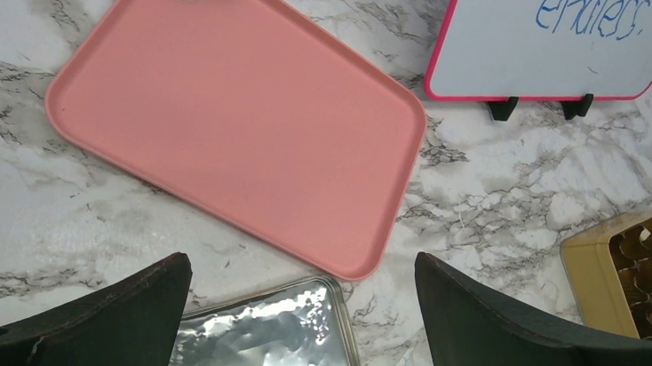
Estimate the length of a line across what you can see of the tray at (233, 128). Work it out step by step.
Physical span ~ 31.1 cm
Edge pixels: (95, 29), (405, 188)
Apparent span = sqrt((405 - 95)**2 + (188 - 29)**2) = 348 px
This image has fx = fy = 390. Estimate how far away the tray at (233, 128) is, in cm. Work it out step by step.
Distance = focal length * physical span / apparent span = 390 * 31.1 / 348 = 34.9 cm
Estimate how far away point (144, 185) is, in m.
0.308
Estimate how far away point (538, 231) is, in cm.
48.1
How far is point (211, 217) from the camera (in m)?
0.325
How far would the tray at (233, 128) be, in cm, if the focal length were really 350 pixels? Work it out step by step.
Distance = focal length * physical span / apparent span = 350 * 31.1 / 348 = 31.3 cm
